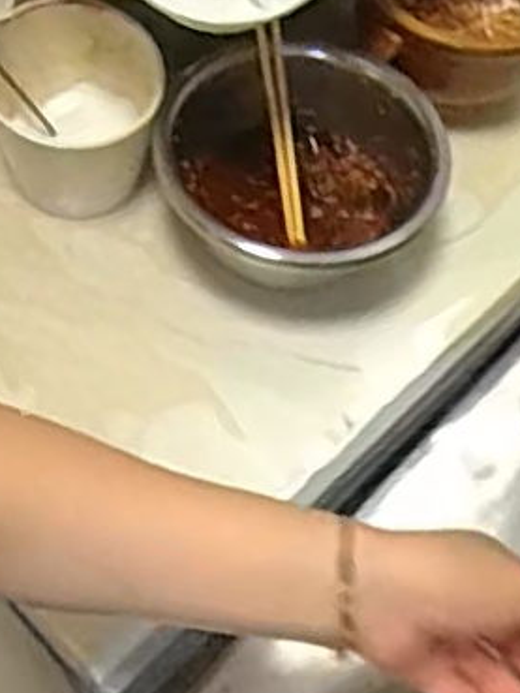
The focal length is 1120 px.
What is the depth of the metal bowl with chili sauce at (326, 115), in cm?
71.1
